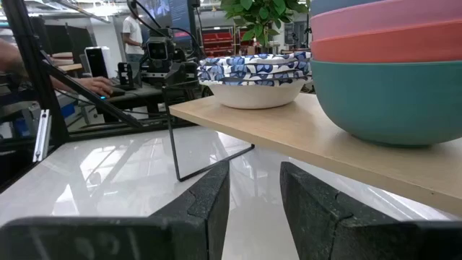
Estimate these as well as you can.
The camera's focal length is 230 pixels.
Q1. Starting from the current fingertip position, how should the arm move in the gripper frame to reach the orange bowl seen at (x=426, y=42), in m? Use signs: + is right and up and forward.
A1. (+0.098, +0.057, +0.044)

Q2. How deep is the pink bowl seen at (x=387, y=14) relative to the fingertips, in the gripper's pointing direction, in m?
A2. 0.053

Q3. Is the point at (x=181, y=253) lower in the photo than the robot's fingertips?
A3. yes

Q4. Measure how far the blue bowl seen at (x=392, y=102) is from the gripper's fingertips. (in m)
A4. 0.114

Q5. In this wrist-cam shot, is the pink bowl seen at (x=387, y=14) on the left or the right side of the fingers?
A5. right

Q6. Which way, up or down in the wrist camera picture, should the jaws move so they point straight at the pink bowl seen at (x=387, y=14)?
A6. up

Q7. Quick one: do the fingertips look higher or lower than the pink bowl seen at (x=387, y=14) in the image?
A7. lower

